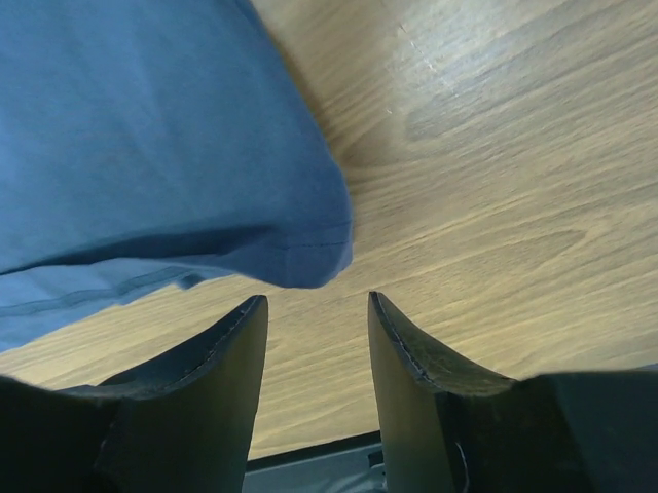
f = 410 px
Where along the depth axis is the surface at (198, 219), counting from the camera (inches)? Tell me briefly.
6.3 in or so.
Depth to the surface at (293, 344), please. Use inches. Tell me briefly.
Roughly 8.4 in from the viewpoint.
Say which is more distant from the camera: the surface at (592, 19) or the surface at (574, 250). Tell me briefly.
The surface at (574, 250) sits farther back.
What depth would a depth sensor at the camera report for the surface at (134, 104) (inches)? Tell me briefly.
Depth: 5.2 in.
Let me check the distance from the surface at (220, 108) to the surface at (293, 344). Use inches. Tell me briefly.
Best guess: 5.0 in.
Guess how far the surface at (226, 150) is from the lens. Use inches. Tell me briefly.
That's 5.6 in.
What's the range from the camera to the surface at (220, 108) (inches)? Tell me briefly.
About 5.2 in from the camera.
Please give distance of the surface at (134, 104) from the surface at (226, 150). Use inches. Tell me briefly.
roughly 1.3 in
